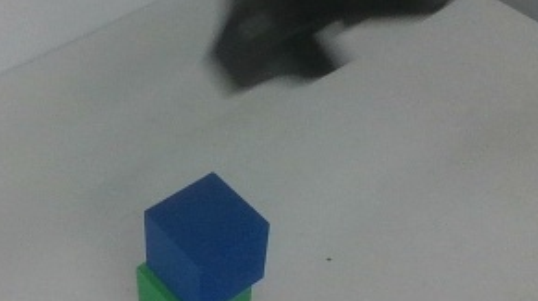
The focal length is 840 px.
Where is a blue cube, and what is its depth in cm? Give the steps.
Location: (206, 229)
Edges: (173, 194), (241, 291)
Apparent size = sqrt((241 - 173)^2 + (291 - 194)^2) = 118 px
Physical size ≈ 6.8 cm
Distance = focal length * physical size / apparent size = 840 * 6.8 / 118 = 48.4 cm
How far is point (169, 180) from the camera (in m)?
0.701
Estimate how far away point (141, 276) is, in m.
0.499
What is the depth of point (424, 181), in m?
0.687
